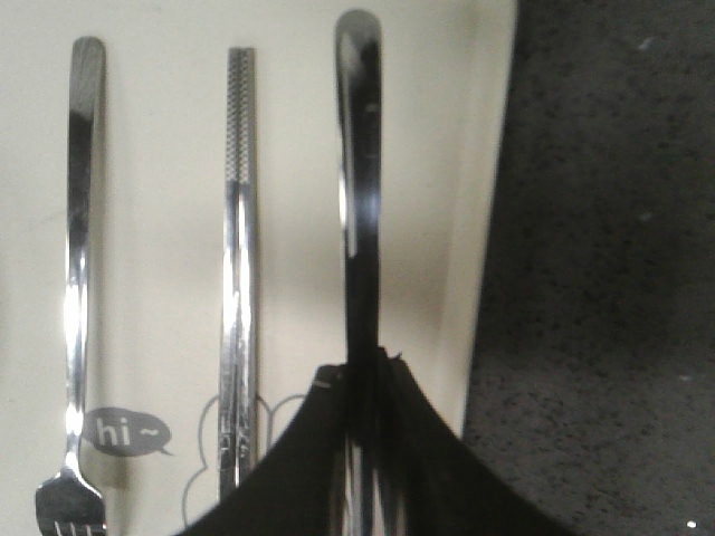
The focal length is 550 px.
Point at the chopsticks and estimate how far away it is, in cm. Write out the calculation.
Position in the image: (240, 280)
Edges: (224, 272), (258, 273)
Span in the image = √((258 - 224)² + (273 - 272)²) = 34 px
Physical span ≈ 1.1 cm
Depth = focal length × physical span / span in the image = 550 × 1.1 / 34 = 17.8 cm
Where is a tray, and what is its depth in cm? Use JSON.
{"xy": [486, 201], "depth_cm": 17.5}
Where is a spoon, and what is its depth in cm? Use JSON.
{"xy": [360, 168], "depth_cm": 11.3}
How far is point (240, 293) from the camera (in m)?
0.18
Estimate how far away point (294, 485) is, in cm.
7.2
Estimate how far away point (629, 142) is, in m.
0.17
